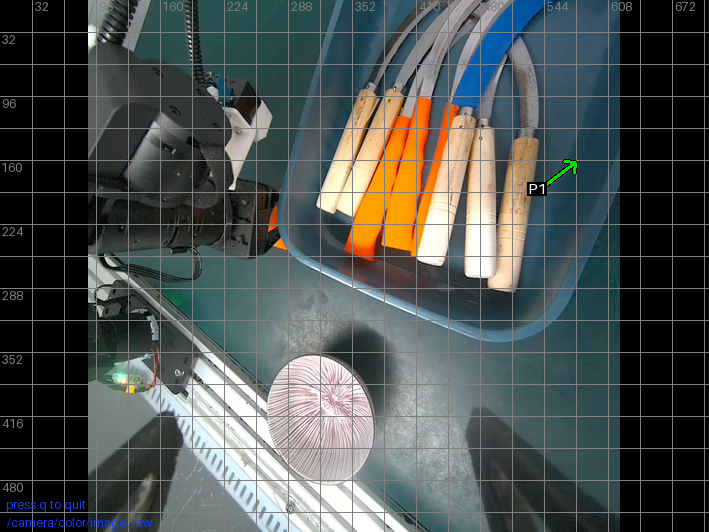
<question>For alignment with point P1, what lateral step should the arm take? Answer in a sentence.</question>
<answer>Laterally, point P1 lies away from the gripper tips by 22.4 cm right.</answer>
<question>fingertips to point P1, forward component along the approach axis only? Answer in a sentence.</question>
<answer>The approach-axis offset between the TCP and point P1 is 20.6 cm.</answer>
